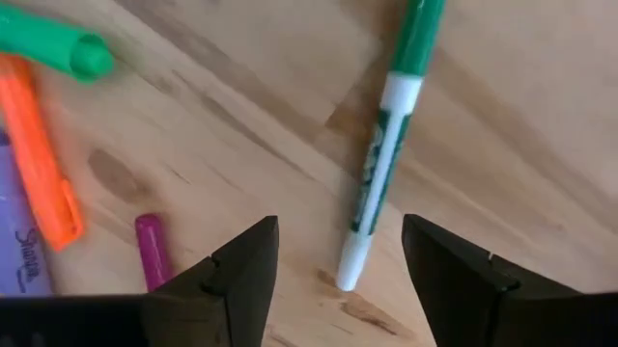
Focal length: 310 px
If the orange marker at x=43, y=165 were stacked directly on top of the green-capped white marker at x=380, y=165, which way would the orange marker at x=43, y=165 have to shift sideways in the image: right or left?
right
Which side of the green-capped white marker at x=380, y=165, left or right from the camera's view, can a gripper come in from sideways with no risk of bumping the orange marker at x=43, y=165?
right
